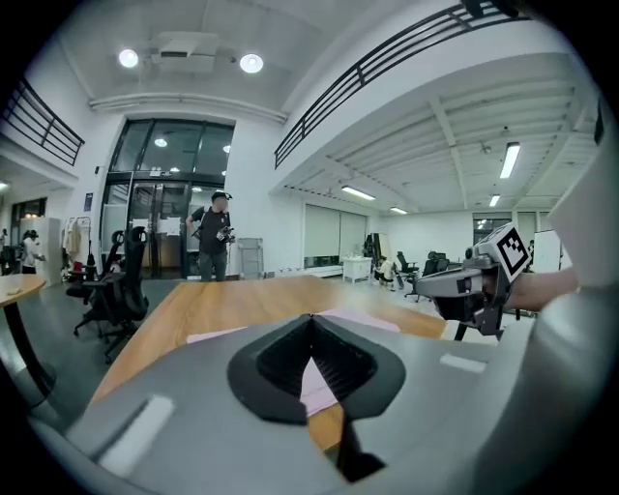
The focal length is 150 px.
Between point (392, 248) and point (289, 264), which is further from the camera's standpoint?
point (392, 248)

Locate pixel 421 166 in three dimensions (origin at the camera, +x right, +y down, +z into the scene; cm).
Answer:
(224.8, -154.8, 225.7)

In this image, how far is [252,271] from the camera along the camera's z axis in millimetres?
3605

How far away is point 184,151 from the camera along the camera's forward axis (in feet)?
9.40

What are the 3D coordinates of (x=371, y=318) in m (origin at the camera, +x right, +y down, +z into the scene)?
(0.238, 0.275, 0.482)

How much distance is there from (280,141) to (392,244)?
6.14 metres

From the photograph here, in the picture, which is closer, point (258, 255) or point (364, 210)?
point (258, 255)

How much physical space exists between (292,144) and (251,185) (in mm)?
1506

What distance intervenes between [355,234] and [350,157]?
4.04 m

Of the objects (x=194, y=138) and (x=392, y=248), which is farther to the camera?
(x=392, y=248)

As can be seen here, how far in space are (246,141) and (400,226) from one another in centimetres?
668.2

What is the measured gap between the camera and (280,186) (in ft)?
11.08

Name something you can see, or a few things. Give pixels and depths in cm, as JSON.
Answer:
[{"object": "person", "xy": [214, 236], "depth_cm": 176.1}]

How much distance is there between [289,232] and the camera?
4.30 metres

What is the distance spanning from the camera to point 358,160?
98.29 inches

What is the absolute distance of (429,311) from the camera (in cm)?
231.0

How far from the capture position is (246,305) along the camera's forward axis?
1.960 feet

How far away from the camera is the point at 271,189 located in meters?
3.65
